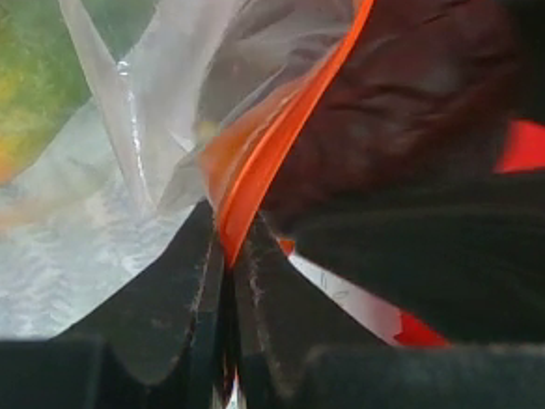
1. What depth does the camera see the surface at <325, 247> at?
15.7 cm
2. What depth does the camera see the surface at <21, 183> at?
29.9 cm
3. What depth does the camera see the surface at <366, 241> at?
15.0 cm
